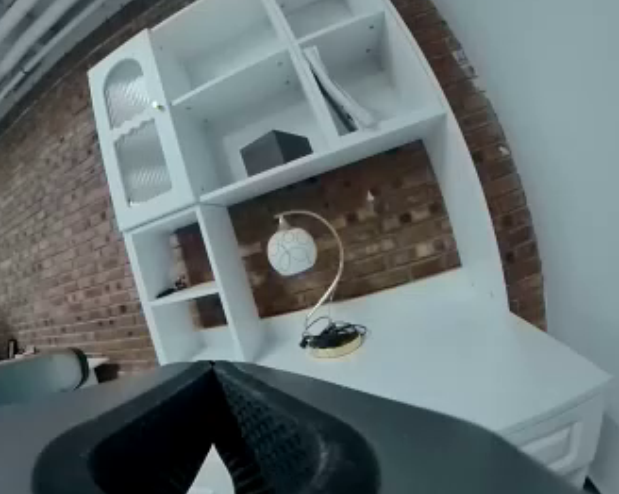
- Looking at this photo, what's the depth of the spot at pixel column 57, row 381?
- Somewhere near 11.0 cm.
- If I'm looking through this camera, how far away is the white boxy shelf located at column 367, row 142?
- That's 71.6 cm.
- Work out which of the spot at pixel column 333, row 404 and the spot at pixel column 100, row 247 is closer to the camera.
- The spot at pixel column 333, row 404 is closer.
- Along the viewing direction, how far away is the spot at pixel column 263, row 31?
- That's 88.7 cm.
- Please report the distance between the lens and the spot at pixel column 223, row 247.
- Its depth is about 84.7 cm.
